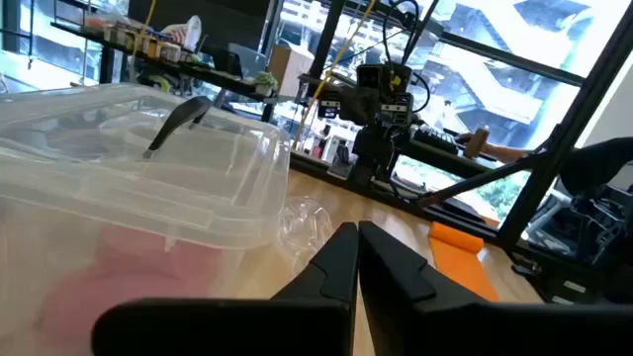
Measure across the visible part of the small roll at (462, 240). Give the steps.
Real size ≈ 10.9 cm
Opposite edges: (430, 228), (482, 248)
Apparent size = sqrt((482 - 430)^2 + (248 - 228)^2) = 56 px
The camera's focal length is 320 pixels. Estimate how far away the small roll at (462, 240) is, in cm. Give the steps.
Depth = focal length * real size / apparent size = 320 * 10.9 / 56 = 62.3 cm
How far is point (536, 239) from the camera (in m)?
0.766
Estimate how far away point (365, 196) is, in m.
0.763
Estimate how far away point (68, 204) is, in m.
0.147
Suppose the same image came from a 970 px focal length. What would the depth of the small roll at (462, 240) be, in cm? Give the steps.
Depth = focal length * real size / apparent size = 970 * 10.9 / 56 = 188.8 cm
